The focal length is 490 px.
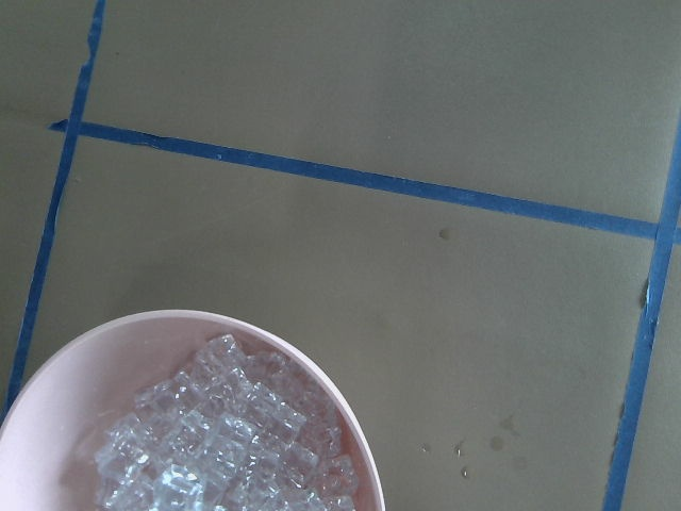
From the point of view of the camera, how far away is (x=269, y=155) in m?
0.34

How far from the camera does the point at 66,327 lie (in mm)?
350

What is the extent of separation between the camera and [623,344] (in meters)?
0.30

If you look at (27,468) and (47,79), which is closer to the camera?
(27,468)

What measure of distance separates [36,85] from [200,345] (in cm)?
23.8

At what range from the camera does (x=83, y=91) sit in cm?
35.6

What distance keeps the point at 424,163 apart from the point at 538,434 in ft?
0.60

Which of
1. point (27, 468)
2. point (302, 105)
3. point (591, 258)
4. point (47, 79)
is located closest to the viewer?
point (27, 468)

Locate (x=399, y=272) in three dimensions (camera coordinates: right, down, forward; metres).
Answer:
(0.038, 0.012, 0.320)

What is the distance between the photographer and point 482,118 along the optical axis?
0.32 metres

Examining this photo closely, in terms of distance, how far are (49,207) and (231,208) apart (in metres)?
0.14

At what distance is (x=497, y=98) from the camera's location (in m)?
0.32

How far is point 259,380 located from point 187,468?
0.201 ft

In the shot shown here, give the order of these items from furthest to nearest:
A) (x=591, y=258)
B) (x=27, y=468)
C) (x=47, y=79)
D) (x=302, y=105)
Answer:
(x=47, y=79)
(x=302, y=105)
(x=591, y=258)
(x=27, y=468)

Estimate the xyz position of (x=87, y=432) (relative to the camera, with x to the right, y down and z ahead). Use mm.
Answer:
(-154, 109, 298)

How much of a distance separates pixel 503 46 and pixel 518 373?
0.685 ft

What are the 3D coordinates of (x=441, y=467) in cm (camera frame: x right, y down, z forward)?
(6.3, 13.5, 31.0)

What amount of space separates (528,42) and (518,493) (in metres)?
0.28

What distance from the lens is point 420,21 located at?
32.6cm

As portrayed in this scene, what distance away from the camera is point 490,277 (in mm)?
312

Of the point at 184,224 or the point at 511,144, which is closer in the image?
the point at 511,144

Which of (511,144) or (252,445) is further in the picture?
(511,144)

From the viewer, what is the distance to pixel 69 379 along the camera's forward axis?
0.26 m
